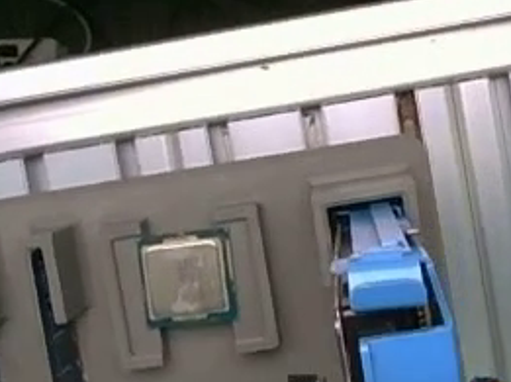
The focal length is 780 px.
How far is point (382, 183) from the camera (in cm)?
30.1
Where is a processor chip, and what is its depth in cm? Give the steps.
Position in the image: (186, 277)
Edges: (182, 235), (192, 323)
Size in the image = √((192 - 182)² + (323 - 235)²) = 89 px
Physical size ≈ 3.6 cm
Depth = focal length × physical size / size in the image = 780 × 3.6 / 89 = 31.6 cm
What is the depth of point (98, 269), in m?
0.316
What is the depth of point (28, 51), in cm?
115.7
